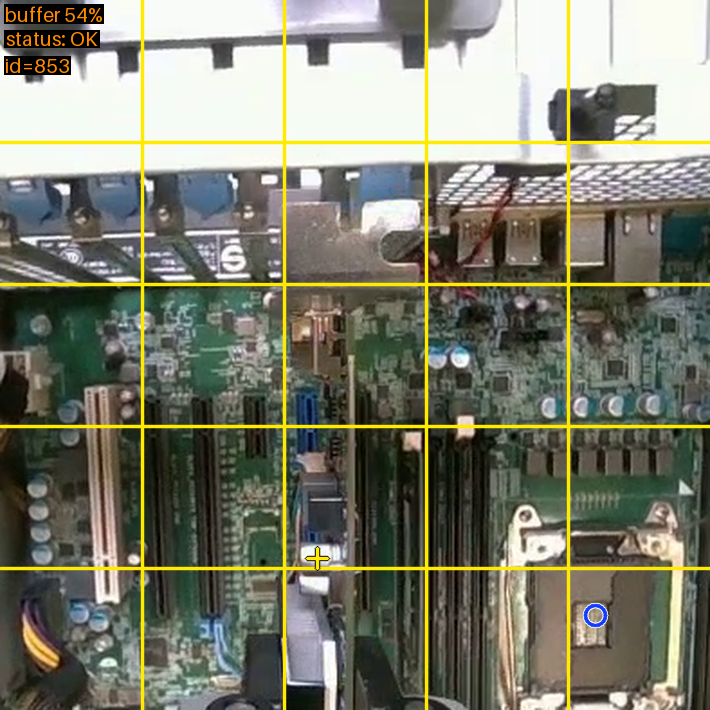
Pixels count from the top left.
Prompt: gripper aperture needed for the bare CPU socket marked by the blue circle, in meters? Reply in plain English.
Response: The bare CPU socket marked by the blue circle has a width of 0.049 metres.

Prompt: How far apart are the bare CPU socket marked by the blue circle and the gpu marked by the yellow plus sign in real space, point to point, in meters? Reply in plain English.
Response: Taking depth into account, the bare CPU socket marked by the blue circle and the gpu marked by the yellow plus sign are 0.199 metres apart.

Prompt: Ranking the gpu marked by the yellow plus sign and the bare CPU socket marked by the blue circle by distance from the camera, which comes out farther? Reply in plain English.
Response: Measured from the camera, the farther of the gpu marked by the yellow plus sign and the bare CPU socket marked by the blue circle is the bare CPU socket.

